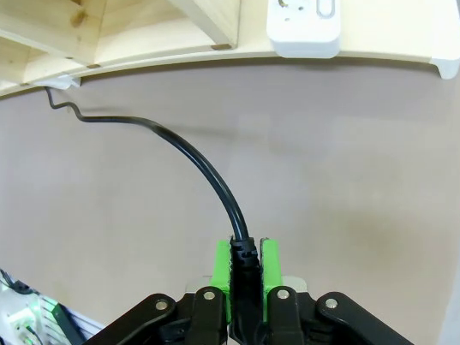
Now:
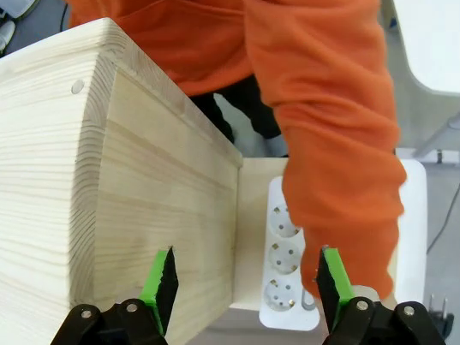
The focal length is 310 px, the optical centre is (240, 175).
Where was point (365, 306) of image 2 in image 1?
on the gripper
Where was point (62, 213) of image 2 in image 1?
out of view
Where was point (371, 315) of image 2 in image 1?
on the gripper
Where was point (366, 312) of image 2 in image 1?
on the gripper
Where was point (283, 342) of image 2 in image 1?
[303, 117]
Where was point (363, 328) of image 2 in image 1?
on the gripper
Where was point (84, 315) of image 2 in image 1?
on the gripper
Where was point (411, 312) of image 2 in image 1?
on the gripper
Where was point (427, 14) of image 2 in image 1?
out of view
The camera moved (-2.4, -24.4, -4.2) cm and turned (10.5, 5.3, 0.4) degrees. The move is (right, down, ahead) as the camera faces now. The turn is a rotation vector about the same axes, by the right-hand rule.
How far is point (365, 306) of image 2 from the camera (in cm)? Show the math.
Match in image 1: it moves with the camera, so can't triangulate
Depth ≈ 9.2 cm
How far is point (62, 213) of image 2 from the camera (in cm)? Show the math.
Match in image 1: out of view, so can't triangulate
Depth ≈ 12.0 cm
